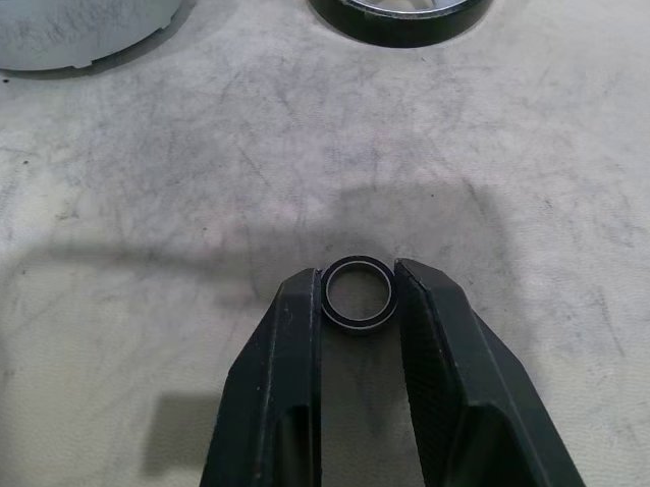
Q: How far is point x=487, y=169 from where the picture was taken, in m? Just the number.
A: 0.123
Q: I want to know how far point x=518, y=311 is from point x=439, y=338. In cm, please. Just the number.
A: 4.7
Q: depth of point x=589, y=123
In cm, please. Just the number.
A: 13.0
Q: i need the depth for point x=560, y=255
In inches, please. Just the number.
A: 4.4
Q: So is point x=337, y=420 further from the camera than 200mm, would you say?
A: No.
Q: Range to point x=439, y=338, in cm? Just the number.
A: 6.8
